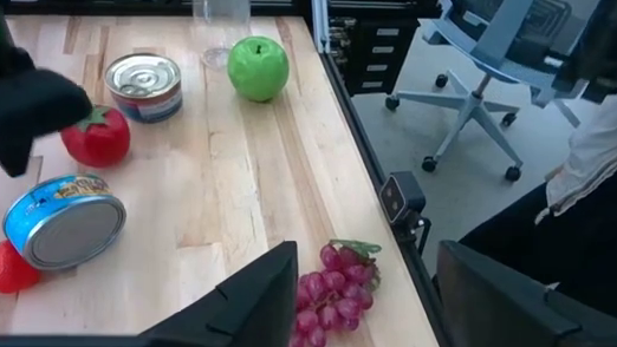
### Using column numbers that increase to the right, is the column of the tomato at pixel (98, 137) the smaller number compared with the apple?
yes

### Horizontally in the camera view, the space between the apple and the tomato at pixel (98, 137) lies on which side of the apple, left or right?
left

